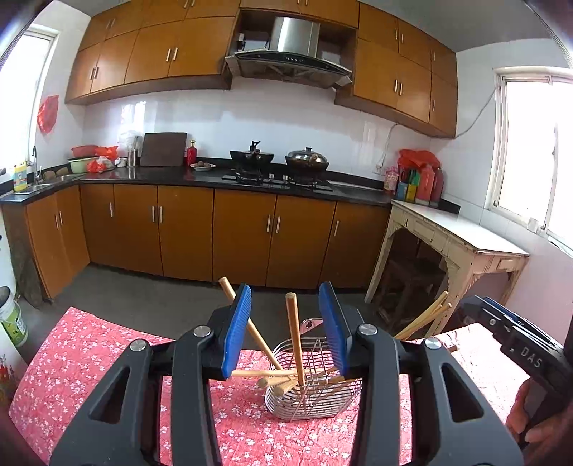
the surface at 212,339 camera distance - 0.08 m
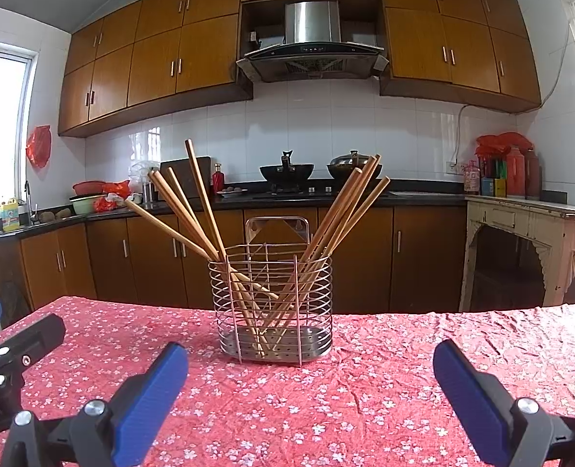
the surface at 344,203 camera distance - 0.31 m
